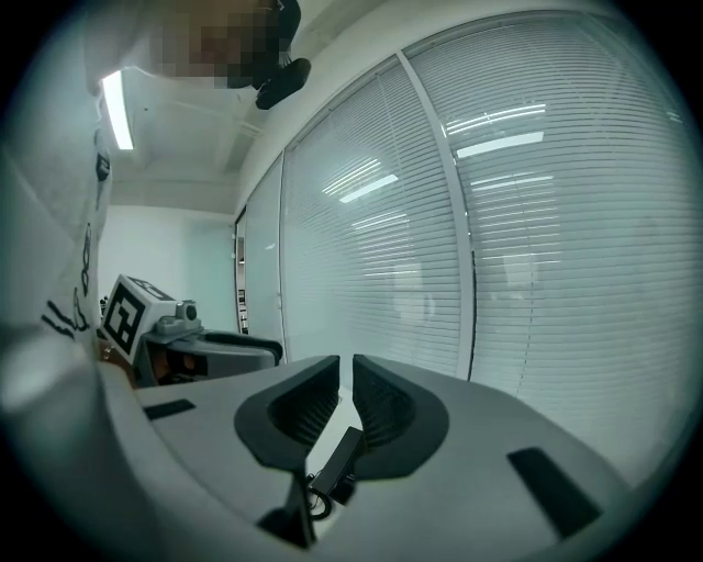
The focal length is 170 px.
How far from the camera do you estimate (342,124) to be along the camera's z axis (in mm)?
704

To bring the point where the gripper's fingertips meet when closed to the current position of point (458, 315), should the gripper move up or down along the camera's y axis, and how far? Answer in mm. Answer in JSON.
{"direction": "down", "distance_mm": 57}

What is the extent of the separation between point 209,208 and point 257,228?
1935 mm

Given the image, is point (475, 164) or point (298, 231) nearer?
point (475, 164)

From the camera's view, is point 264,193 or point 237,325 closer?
point 264,193

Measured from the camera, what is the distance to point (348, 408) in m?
0.55

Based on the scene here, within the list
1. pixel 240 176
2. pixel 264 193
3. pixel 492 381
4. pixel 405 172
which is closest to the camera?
pixel 492 381

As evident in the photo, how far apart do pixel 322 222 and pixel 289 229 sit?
13.53 inches

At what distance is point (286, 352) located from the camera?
3.646 feet

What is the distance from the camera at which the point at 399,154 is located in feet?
1.69

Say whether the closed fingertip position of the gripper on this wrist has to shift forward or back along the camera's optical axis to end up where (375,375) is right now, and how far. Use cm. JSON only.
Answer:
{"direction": "back", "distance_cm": 1.9}

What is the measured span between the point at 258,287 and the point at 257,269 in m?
0.17

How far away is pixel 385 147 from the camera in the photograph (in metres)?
0.55

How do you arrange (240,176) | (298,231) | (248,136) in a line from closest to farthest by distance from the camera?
(298,231) → (248,136) → (240,176)

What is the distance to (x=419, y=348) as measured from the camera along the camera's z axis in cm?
50.3

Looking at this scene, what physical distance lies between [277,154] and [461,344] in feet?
5.81

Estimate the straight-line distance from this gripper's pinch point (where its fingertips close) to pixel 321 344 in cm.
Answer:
81.4

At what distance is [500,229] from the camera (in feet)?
1.10

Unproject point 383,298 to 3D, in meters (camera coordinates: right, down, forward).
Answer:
(0.114, 0.075, 0.592)

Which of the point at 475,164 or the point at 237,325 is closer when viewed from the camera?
the point at 475,164

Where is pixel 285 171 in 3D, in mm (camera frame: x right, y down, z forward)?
(-519, -815, 1103)

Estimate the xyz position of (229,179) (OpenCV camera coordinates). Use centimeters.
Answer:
(-232.1, -184.5, 242.8)

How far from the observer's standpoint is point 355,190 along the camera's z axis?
2.170 feet

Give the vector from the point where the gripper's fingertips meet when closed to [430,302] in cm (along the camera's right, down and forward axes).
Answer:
(24.6, 2.4, 37.4)

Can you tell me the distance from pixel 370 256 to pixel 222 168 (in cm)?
338.5

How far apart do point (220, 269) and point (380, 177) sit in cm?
299.8

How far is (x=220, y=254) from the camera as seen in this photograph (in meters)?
2.39
